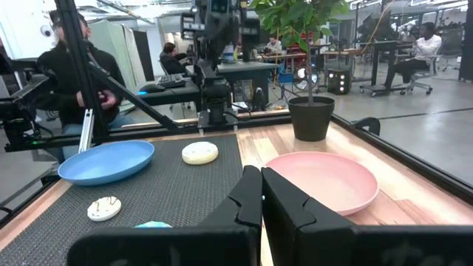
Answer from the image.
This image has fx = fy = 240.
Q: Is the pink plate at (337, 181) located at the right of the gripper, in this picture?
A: yep
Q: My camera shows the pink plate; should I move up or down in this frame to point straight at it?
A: down
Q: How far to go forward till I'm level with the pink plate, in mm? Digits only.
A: 276
